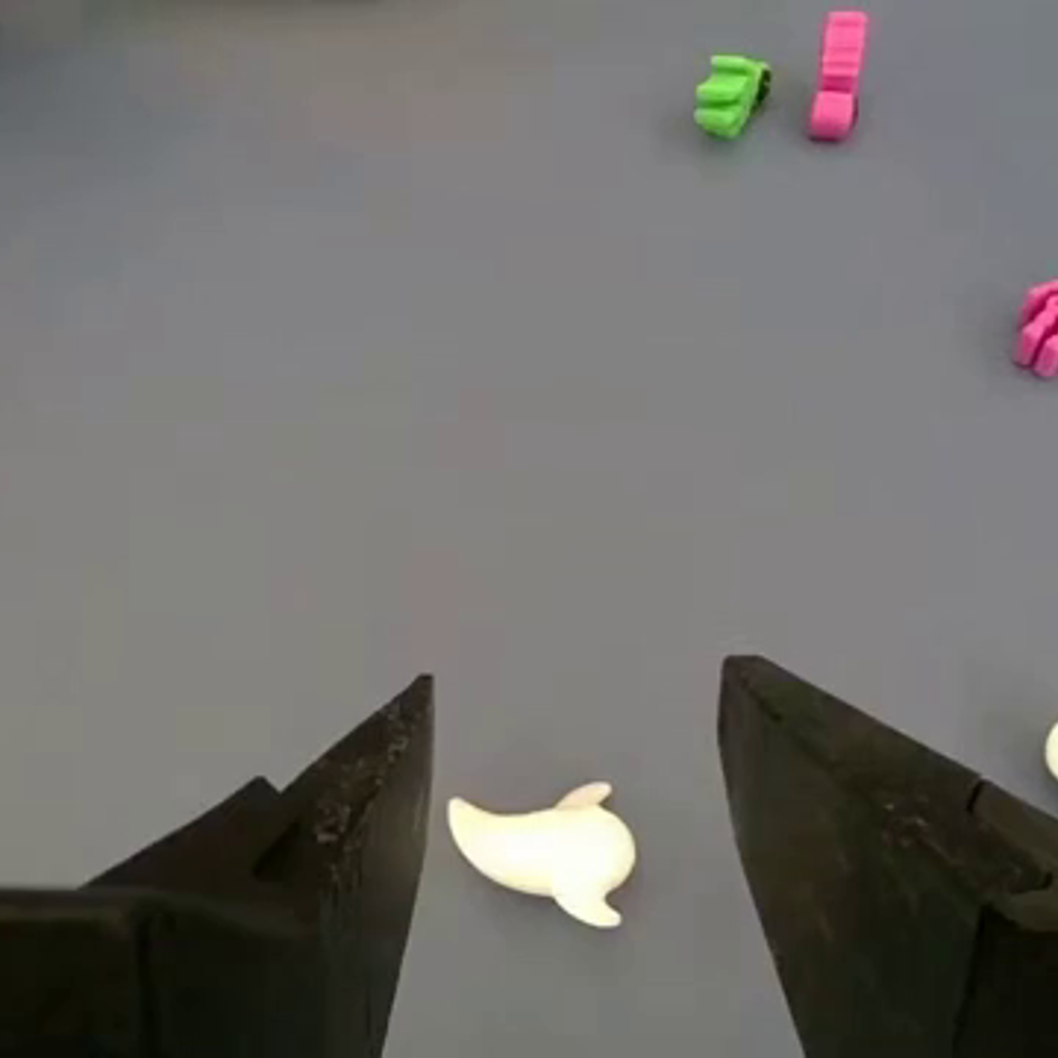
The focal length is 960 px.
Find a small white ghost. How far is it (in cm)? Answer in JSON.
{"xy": [553, 853], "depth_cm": 14.8}
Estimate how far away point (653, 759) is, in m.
0.17
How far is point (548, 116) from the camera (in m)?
0.28
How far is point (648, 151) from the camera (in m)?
0.26
